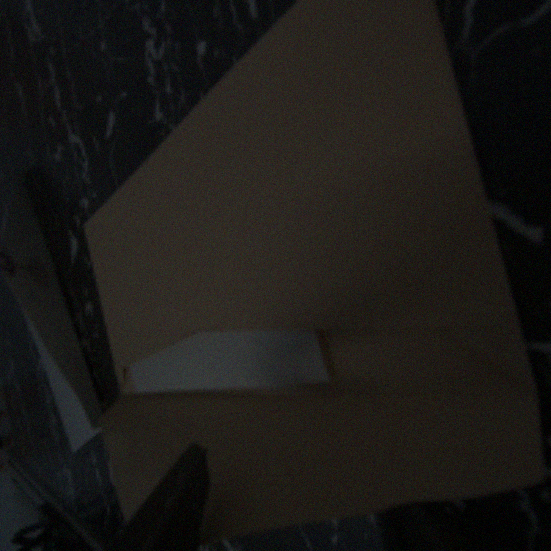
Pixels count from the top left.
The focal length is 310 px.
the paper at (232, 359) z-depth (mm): 134
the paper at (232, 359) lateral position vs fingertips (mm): left: 27
